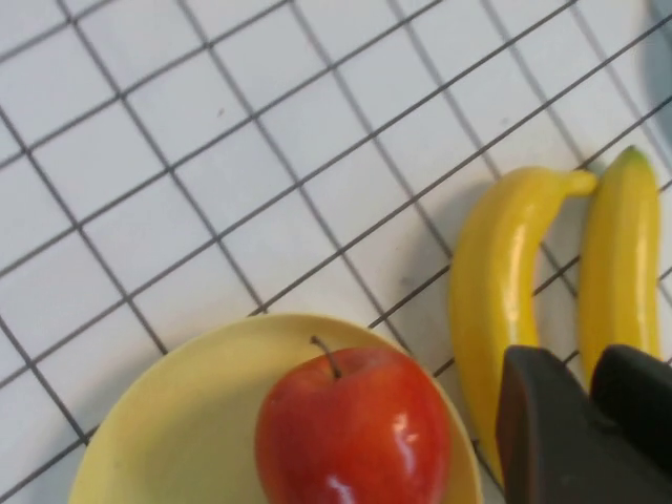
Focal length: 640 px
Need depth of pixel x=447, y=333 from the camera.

Roughly 346mm.

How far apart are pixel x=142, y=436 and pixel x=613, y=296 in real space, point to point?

Roughly 241mm.

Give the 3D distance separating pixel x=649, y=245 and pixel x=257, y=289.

Roughly 204mm.

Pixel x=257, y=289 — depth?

Roughly 326mm.

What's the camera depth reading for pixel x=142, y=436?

Roughly 301mm.

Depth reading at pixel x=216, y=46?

Roughly 341mm.

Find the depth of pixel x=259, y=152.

Roughly 337mm.

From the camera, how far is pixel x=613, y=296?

Roughly 323mm.

